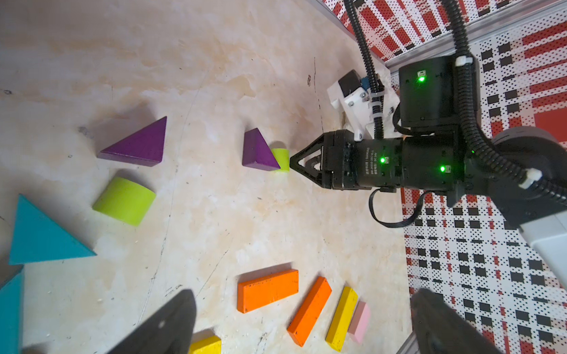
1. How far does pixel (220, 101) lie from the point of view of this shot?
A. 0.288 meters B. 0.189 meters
A
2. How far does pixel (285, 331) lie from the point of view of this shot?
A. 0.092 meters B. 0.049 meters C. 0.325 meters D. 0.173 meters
C
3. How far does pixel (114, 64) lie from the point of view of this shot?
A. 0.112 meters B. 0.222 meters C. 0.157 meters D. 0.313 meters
B
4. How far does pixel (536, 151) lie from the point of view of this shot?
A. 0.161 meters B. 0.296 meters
A
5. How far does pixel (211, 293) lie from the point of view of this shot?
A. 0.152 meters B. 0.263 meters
B
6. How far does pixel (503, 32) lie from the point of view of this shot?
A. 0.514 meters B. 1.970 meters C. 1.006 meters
A
